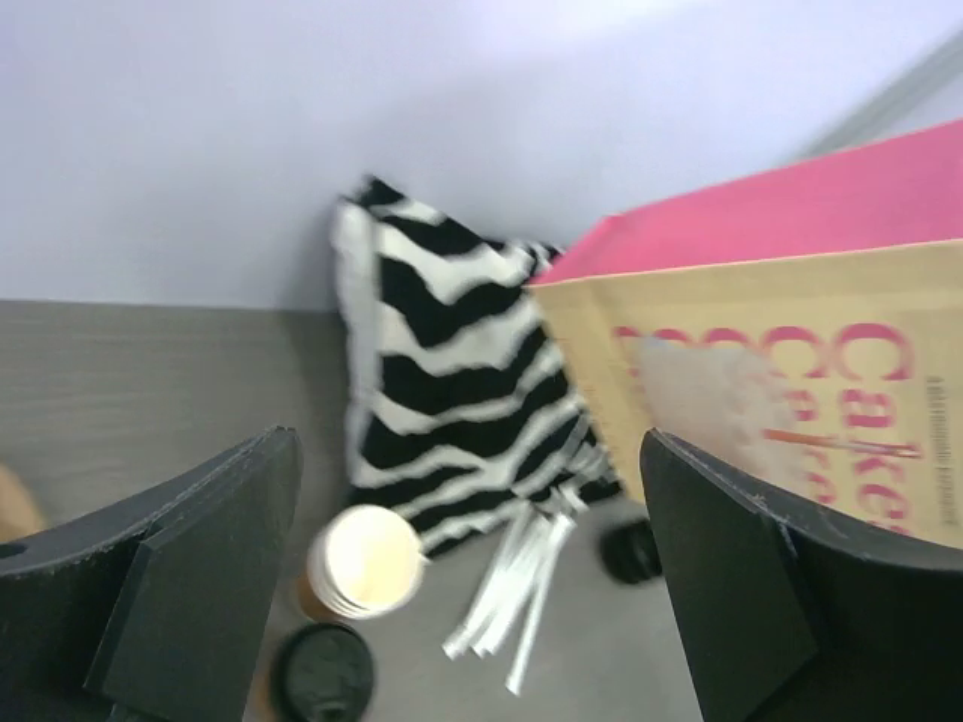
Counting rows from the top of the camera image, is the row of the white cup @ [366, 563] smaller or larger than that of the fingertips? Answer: larger
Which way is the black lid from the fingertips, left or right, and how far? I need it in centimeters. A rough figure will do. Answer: 12 cm to the left
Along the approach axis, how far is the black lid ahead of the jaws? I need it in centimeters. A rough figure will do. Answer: 3 cm
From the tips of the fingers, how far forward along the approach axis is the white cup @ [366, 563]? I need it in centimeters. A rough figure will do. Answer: 11 cm
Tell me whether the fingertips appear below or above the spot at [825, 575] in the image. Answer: above
